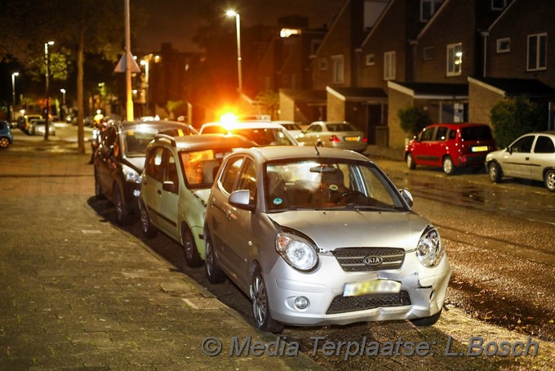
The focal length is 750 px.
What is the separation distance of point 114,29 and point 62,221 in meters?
25.8

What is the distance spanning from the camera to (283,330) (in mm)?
6965

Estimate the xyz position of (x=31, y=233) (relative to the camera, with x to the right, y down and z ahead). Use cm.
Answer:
(-393, 76, 1203)

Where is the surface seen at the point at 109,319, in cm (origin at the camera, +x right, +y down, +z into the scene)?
(-153, 122, 685)

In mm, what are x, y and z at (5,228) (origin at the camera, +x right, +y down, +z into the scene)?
(-4528, 713, 12523)

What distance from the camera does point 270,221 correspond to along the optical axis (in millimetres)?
6812

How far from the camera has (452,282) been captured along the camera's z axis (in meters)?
9.01

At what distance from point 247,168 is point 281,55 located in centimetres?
5905

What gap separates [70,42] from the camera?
38.8m

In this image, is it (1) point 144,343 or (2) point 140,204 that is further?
(2) point 140,204

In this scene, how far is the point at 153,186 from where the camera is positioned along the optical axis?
11.6 meters

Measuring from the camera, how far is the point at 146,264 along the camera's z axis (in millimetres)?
9812

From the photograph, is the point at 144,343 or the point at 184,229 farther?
the point at 184,229

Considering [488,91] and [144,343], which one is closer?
[144,343]

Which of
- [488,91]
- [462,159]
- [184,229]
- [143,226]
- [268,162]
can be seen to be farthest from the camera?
[488,91]

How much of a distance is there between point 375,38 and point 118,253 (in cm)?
3790

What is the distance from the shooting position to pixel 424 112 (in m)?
36.2

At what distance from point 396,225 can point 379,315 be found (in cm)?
84

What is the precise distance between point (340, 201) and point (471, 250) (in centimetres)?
402

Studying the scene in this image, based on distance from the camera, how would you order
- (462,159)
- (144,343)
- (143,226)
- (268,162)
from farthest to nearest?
(462,159) → (143,226) → (268,162) → (144,343)

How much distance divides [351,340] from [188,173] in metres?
4.65

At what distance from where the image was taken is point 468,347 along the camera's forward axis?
21.0 feet

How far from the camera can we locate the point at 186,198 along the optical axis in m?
10.0
